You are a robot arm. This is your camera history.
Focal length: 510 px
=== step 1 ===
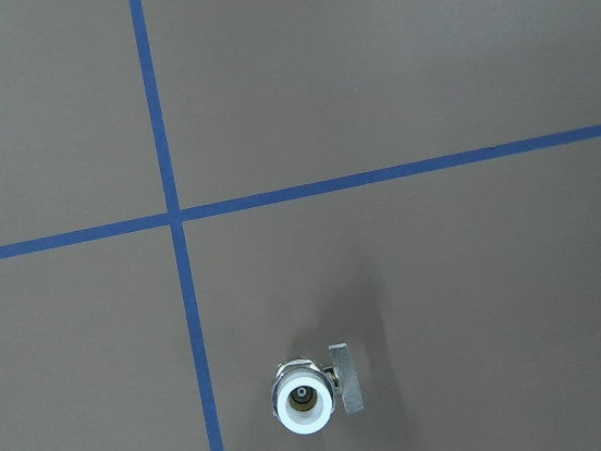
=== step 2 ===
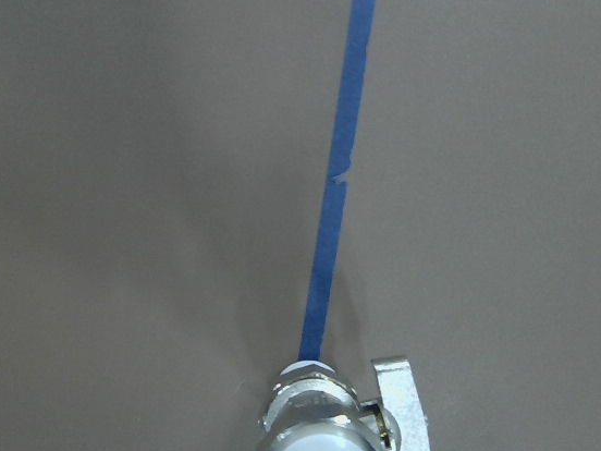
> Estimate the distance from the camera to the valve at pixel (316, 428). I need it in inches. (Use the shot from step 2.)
~6 in
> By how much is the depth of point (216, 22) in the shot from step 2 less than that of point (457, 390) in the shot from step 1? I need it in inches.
7 in
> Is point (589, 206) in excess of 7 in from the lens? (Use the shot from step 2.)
yep
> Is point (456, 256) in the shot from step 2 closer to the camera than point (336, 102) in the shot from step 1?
yep
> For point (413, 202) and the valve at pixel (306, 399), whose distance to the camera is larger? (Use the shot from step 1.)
point (413, 202)
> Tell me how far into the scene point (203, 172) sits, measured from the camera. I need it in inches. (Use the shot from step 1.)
~16 in
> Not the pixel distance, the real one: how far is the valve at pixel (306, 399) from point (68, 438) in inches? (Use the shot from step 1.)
~8 in
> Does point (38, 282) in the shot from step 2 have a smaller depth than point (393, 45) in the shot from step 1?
yep
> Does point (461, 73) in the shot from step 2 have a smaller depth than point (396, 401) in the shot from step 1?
yep
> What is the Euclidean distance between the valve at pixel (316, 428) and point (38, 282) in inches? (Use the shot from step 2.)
~6 in
